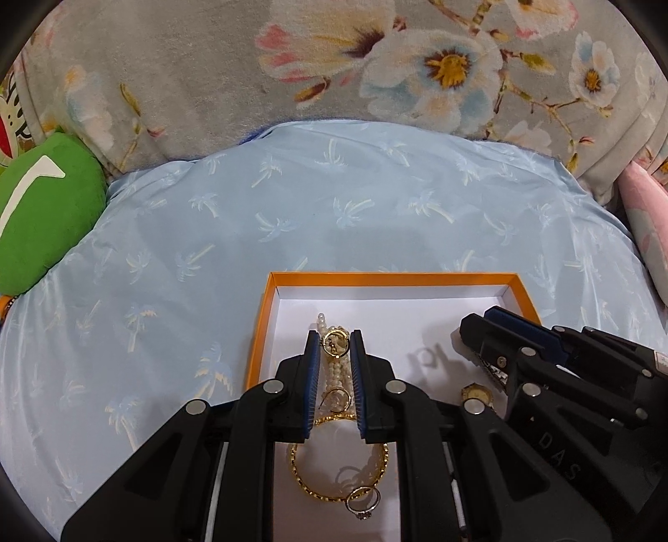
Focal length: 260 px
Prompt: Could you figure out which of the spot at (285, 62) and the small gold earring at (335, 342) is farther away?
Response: That's the spot at (285, 62).

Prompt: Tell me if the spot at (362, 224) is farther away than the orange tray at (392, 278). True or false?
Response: true

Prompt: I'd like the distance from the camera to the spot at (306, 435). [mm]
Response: Looks like 66mm.

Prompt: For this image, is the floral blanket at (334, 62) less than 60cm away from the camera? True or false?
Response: true

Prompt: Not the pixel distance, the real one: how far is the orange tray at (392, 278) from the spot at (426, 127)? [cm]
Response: I get 29.6cm.

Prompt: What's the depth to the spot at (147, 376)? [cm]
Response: Maybe 15.0cm.

